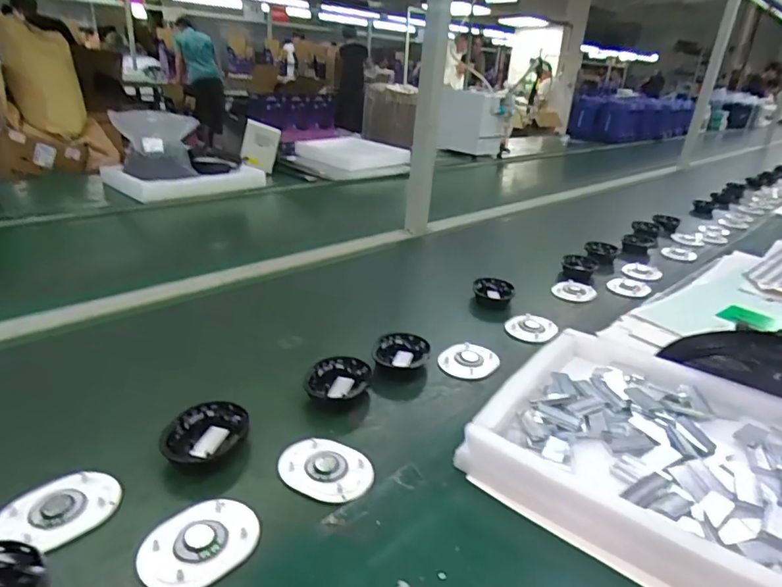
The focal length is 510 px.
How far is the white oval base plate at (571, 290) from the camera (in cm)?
94.7
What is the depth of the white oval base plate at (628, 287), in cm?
99.5
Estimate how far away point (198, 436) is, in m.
0.49
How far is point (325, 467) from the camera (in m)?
0.49
